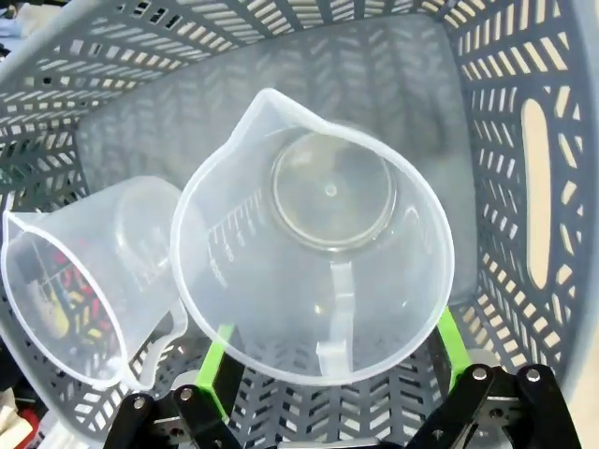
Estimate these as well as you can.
Q1. Do you think the spot at pixel [518, 172] or the spot at pixel [560, 36] is closer to the camera?
A1. spot at pixel [560, 36]

Q2. Do you think the spot at pixel [37, 246] or the spot at pixel [295, 375] is closer to the camera?
A2. spot at pixel [295, 375]

Q3. From this vantage point, how far off is the spot at pixel [421, 367] in centimeters? Round it.
A3. 19

Q4. Please estimate how far the spot at pixel [295, 375] lies from the spot at pixel [373, 238]. (Unit: centimeters) Round it.
A4. 12

Q5. What is the distance between the camera and the spot at pixel [51, 182] in centimeters? Round it.
A5. 20

